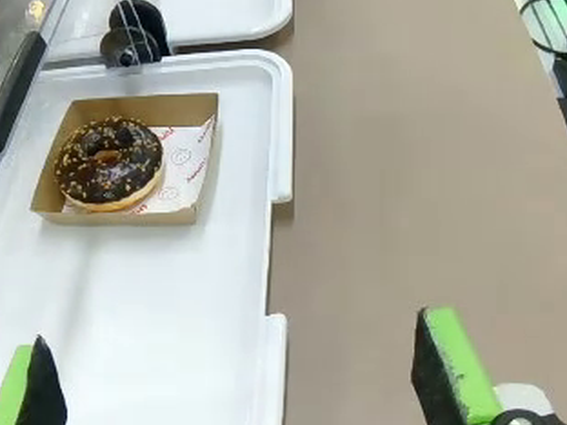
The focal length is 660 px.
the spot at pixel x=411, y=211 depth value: 50.9 cm
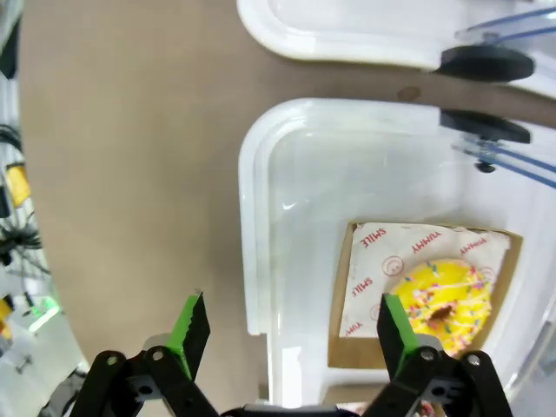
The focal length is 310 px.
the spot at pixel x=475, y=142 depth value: 15.8 cm
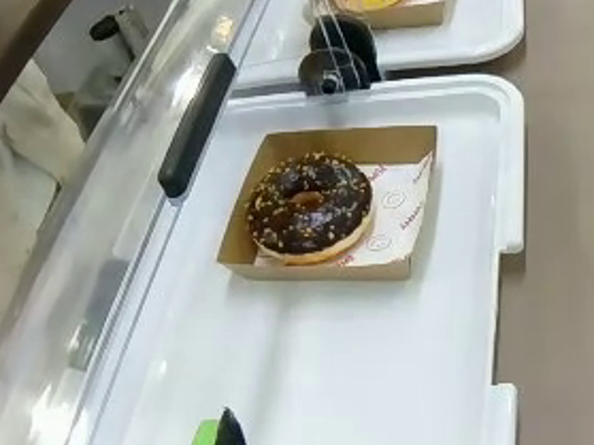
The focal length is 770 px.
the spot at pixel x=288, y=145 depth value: 60.3 cm
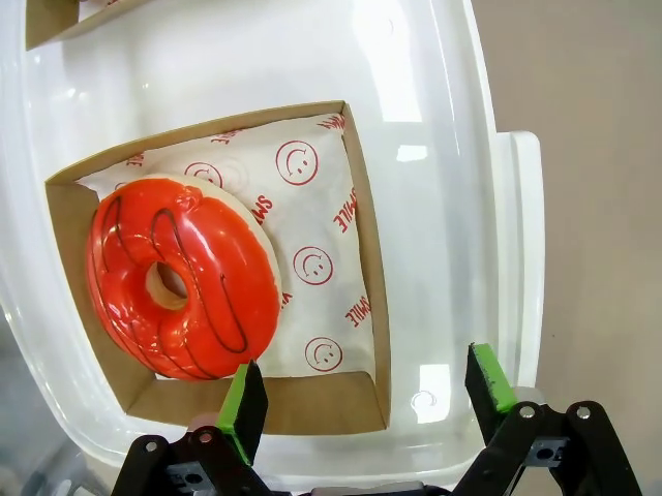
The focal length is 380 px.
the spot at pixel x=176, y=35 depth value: 13.6 cm
